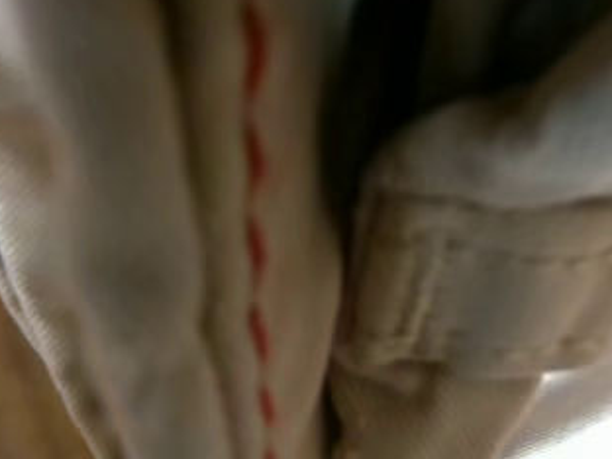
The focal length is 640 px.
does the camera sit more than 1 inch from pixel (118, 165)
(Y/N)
Y
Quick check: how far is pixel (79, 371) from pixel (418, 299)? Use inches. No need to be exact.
2
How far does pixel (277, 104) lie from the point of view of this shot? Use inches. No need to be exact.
3
